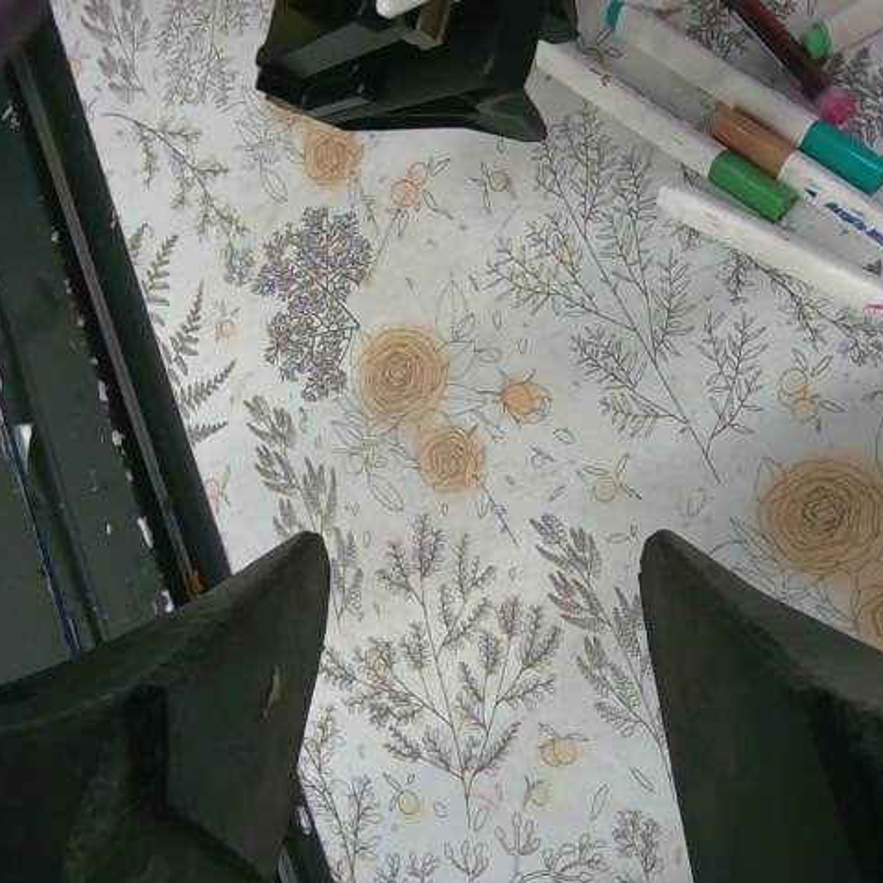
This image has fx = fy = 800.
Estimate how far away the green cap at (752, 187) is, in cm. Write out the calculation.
Actual size: about 3.2 cm
Opposite edges: (714, 162), (788, 211)
Apparent size = sqrt((788 - 714)^2 + (211 - 162)^2) = 89 px
Depth = focal length * actual size / apparent size = 800 * 3.2 / 89 = 28.8 cm
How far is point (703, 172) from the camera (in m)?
0.292
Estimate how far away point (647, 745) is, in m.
0.289
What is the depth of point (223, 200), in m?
0.369
